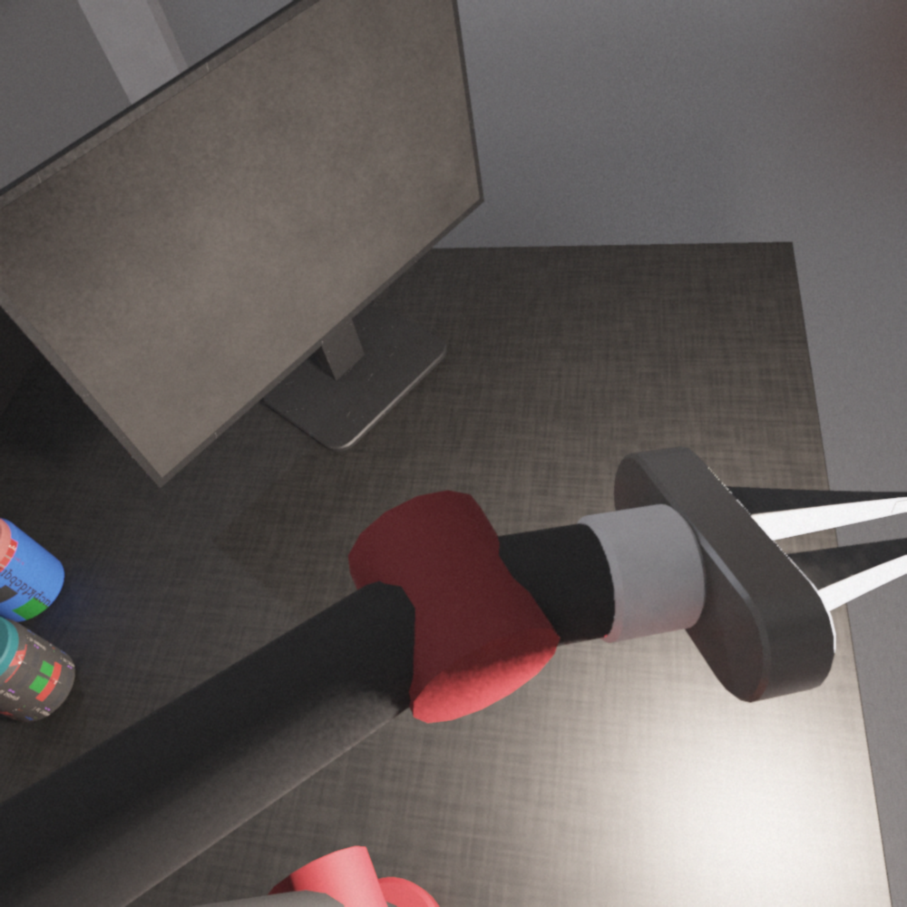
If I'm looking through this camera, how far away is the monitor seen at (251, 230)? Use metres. 0.776 m, roughly.
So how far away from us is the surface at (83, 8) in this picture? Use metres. Maybe 2.566 m.
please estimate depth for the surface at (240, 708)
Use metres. Around 0.288 m.
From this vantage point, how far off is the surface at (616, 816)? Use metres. Depth: 0.677 m.
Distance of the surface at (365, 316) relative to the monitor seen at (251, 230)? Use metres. About 0.310 m apart.
